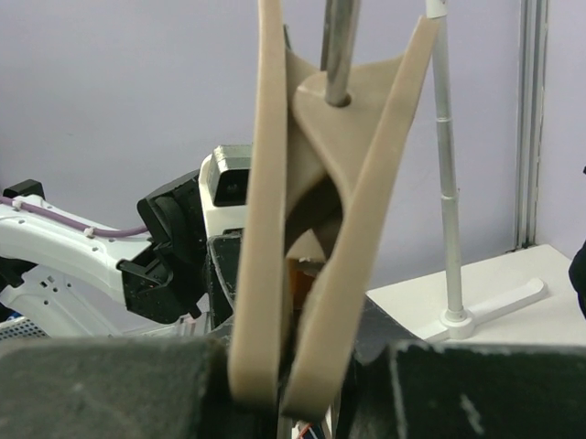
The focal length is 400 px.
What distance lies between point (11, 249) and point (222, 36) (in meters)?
0.45

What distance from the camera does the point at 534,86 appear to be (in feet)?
2.37

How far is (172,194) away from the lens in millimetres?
348

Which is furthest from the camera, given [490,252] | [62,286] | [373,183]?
[490,252]

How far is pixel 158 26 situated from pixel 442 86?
46.1cm

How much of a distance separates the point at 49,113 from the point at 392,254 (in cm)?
71.1

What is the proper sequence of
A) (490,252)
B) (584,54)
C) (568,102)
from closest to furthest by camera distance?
(584,54)
(568,102)
(490,252)

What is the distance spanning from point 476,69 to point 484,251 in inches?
16.27

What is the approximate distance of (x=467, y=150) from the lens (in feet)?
2.60

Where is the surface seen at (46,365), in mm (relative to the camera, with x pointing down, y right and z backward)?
(12, -21, -35)

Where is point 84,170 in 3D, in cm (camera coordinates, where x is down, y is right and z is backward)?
(-8.9, -37.7, -73.9)

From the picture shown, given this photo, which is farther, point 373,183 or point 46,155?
point 46,155

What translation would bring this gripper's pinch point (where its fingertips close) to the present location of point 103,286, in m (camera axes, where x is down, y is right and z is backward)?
(0.052, -0.200, -0.265)

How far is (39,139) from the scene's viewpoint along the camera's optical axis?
2.330 feet

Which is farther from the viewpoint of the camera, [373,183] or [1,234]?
[1,234]

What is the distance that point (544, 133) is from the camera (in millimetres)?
753

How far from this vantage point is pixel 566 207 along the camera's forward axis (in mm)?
743

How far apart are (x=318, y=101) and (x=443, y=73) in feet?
1.59

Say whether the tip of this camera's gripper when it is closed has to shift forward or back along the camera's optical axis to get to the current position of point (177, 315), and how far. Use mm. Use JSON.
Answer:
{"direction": "forward", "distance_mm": 232}

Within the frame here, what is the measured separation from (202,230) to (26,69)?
536 mm

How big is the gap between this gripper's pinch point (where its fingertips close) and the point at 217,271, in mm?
130

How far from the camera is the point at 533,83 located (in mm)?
721

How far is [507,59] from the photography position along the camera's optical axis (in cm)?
72.3

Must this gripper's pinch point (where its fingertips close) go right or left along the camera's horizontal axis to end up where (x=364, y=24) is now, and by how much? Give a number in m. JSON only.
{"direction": "right", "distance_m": 0.117}

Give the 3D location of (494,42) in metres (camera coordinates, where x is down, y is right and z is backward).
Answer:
(-0.328, 0.374, -0.708)

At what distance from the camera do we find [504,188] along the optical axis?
83.7cm

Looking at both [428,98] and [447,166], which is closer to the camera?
[447,166]
